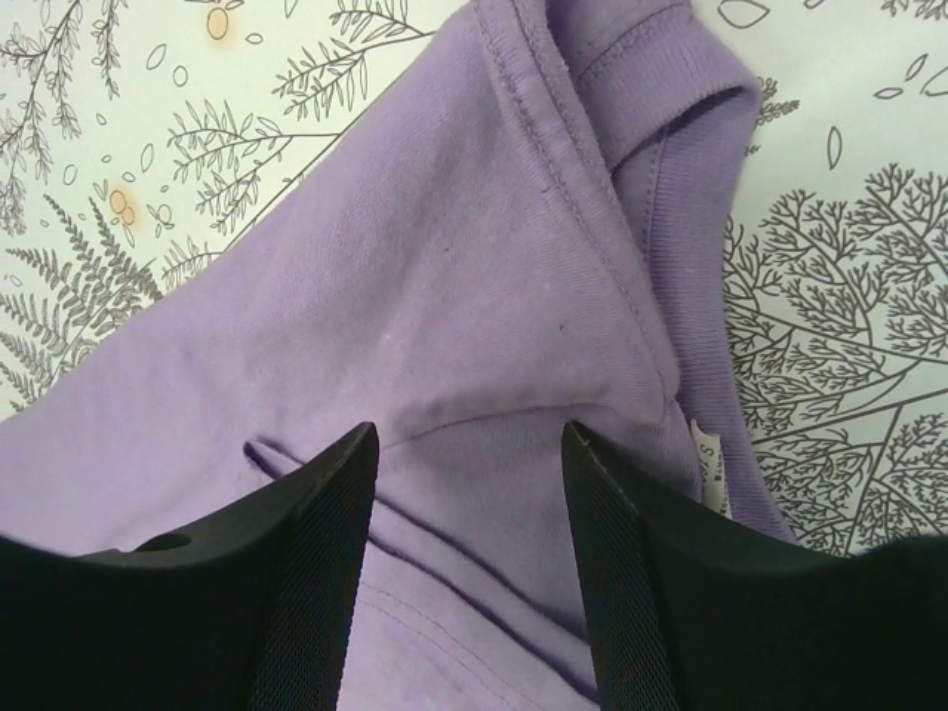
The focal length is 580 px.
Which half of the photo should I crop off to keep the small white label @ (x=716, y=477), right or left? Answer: left
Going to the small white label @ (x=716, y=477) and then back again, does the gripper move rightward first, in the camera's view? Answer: yes
